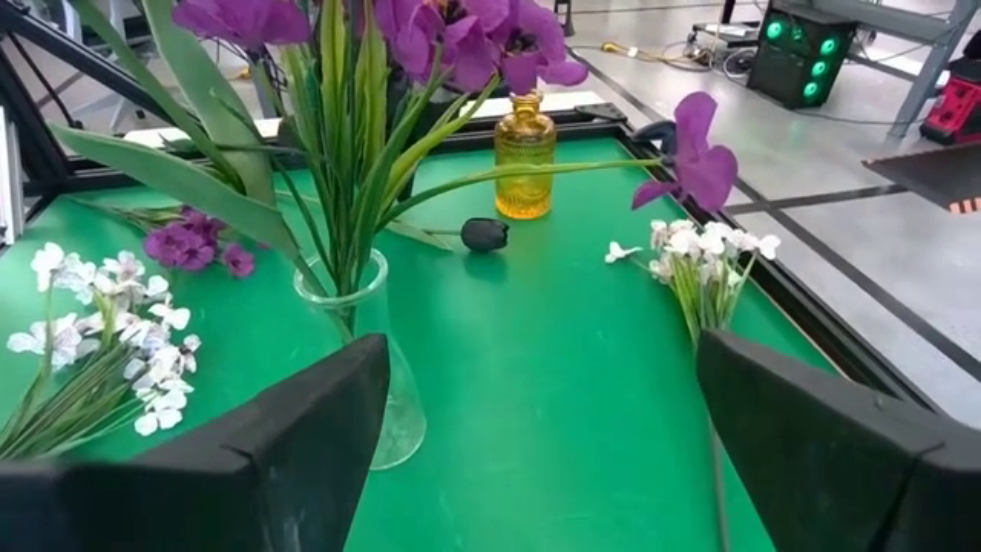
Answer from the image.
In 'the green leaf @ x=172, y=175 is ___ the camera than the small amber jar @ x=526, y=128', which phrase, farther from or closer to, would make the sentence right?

closer to

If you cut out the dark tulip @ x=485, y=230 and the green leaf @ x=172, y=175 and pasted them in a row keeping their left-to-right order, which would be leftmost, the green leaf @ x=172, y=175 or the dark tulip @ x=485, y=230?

the green leaf

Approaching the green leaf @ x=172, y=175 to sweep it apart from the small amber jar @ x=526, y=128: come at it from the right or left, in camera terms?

right

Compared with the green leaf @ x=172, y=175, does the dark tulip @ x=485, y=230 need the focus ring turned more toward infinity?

yes

